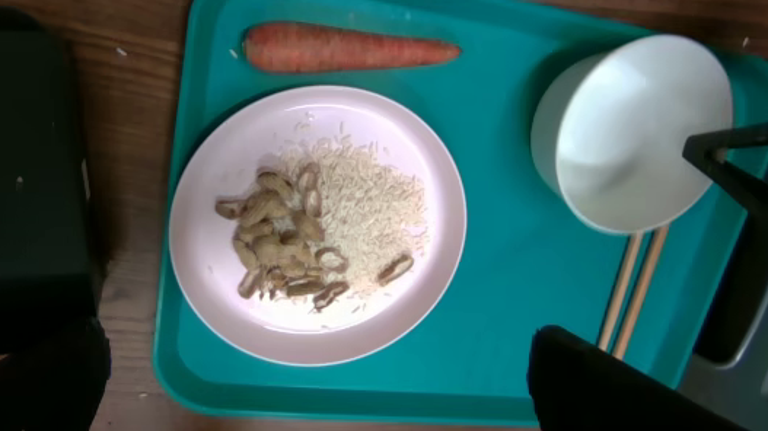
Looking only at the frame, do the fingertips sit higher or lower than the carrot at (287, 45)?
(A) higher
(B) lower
(B) lower
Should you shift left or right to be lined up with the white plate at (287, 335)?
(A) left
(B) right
(A) left
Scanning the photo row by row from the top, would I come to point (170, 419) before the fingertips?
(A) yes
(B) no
(B) no
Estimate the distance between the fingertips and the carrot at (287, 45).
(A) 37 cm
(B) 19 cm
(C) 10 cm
(B) 19 cm
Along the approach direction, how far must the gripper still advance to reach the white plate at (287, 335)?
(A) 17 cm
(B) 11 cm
(A) 17 cm
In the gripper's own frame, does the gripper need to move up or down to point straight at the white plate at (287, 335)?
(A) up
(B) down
(B) down
